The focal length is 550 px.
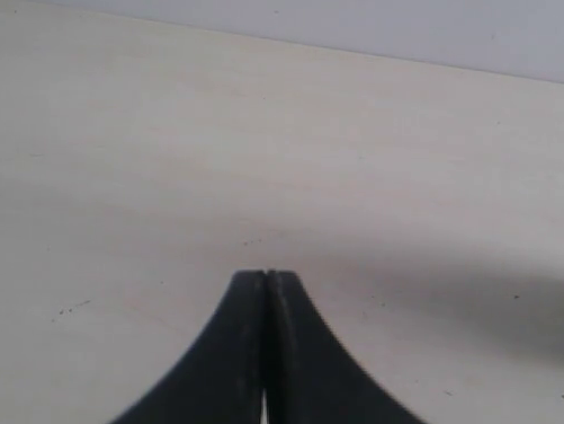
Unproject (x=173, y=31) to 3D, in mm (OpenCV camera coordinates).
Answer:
(-128, -213, 637)

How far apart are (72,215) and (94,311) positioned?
0.085 meters

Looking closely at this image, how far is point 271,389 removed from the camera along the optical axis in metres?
0.101

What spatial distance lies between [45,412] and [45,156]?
0.214 m

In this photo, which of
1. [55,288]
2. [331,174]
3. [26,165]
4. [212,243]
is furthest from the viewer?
[331,174]

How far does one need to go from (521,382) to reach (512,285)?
77mm

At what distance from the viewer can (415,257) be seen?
39.7 cm

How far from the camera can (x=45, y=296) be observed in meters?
0.326

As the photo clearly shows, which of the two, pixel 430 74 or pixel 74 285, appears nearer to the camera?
pixel 74 285

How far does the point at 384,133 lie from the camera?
0.522m

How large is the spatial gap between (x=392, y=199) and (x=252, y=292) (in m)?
0.353

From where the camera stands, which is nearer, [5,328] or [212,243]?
[5,328]

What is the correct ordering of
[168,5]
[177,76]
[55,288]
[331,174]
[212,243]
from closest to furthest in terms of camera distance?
[55,288] → [212,243] → [331,174] → [177,76] → [168,5]

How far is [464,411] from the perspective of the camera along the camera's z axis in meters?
0.312

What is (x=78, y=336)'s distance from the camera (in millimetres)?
310

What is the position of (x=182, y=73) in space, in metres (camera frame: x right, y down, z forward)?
(-0.102, -0.141, 0.556)

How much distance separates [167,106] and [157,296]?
0.224 m

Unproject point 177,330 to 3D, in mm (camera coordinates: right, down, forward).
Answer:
(-60, 67, 322)

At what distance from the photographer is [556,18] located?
627 millimetres

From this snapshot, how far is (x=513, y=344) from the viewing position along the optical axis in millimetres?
351

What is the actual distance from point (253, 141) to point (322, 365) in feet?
1.331

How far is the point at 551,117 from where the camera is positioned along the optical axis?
0.596m

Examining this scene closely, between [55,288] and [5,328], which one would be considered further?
[55,288]
